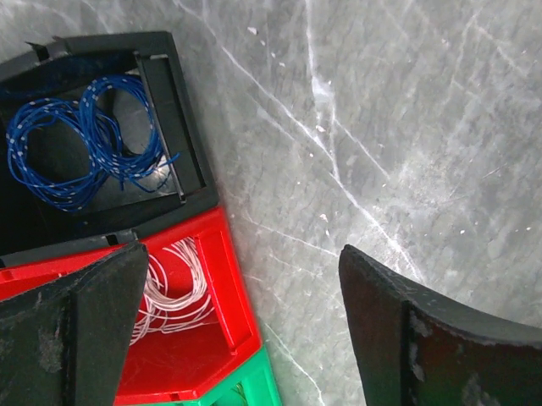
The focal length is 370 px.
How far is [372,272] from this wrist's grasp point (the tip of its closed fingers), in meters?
0.058

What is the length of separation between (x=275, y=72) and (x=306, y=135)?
5.0cm

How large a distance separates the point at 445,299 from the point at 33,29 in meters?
0.326

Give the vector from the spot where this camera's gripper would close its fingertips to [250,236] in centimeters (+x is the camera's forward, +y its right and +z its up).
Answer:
(14.9, -0.5, -0.9)

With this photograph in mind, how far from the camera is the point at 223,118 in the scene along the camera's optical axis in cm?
27.2

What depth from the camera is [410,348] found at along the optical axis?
8.1 cm

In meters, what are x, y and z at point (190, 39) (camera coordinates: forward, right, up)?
(0.259, -0.058, 0.117)

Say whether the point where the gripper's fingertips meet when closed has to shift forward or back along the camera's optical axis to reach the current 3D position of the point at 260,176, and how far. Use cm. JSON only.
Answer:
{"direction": "forward", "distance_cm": 13.3}

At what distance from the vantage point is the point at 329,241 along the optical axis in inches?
11.45

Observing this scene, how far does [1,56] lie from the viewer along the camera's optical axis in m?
0.278

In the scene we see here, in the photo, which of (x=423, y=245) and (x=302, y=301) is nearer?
(x=423, y=245)

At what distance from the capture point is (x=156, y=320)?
1.053 feet

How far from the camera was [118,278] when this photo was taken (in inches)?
4.57

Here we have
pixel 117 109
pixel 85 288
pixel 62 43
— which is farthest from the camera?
pixel 117 109

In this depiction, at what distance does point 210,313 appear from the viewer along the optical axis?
31.5cm

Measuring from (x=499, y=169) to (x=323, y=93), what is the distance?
13.4 centimetres

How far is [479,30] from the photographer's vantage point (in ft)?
0.779

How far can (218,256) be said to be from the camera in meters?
0.262

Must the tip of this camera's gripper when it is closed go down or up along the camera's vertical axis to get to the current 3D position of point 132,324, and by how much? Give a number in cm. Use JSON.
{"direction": "down", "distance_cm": 2.6}

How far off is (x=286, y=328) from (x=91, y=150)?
0.216 meters

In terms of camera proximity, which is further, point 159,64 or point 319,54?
point 319,54

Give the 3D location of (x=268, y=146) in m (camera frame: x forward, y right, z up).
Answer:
(0.274, -0.002, 0.042)

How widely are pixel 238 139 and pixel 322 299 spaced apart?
0.148 metres

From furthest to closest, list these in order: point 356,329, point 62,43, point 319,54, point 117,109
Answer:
1. point 117,109
2. point 319,54
3. point 62,43
4. point 356,329

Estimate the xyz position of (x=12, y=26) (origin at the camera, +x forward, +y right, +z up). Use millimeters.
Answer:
(270, -199, 136)

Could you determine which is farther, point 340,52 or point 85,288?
point 340,52

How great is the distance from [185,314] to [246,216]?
10.6cm
